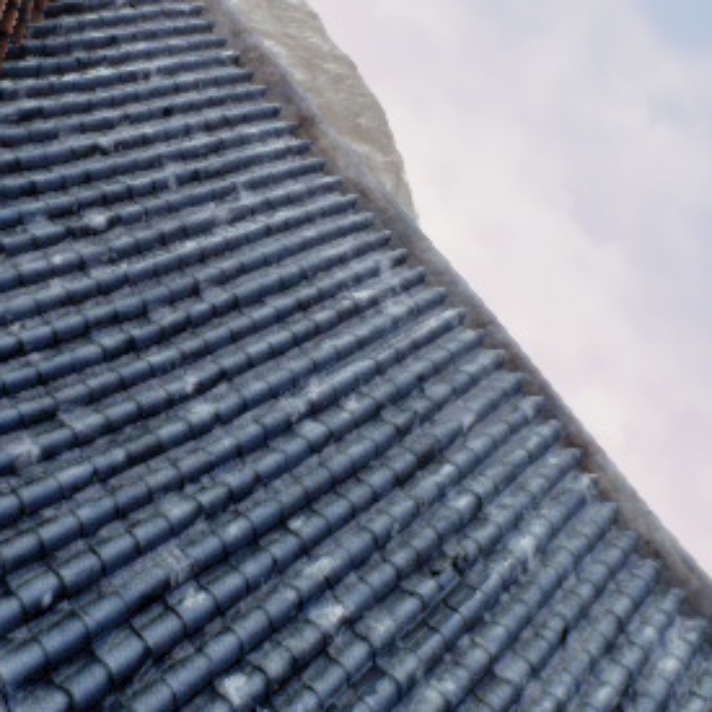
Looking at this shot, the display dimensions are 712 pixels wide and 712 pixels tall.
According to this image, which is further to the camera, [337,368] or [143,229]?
[337,368]

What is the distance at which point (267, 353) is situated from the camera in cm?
484

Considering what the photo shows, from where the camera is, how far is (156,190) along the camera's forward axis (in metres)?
5.03

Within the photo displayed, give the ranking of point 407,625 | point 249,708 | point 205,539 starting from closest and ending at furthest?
point 249,708
point 205,539
point 407,625

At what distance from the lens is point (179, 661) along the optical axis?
3.68 m

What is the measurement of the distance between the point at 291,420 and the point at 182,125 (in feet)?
7.20

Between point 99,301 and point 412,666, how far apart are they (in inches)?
92.6

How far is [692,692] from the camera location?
17.8 feet

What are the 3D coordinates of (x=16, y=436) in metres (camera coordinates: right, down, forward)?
(-1.57, 0.37, 3.70)

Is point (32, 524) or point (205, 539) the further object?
point (205, 539)

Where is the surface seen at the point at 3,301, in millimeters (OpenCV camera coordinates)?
(-1793, -268, 3975)

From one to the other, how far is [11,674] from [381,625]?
6.05 feet

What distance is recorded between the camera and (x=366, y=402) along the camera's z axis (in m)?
5.06

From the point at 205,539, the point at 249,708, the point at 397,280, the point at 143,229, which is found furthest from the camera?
the point at 397,280

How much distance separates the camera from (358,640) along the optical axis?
4.29 metres

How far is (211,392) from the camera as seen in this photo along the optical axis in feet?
14.8

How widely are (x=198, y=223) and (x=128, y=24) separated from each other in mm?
1925

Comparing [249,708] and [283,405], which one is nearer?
[249,708]

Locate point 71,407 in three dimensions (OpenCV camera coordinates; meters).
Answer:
(-1.39, 0.25, 3.92)

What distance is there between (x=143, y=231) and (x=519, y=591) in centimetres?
288

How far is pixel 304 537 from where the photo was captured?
436 cm

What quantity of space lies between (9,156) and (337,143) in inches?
103

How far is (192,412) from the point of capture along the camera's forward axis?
4356 millimetres
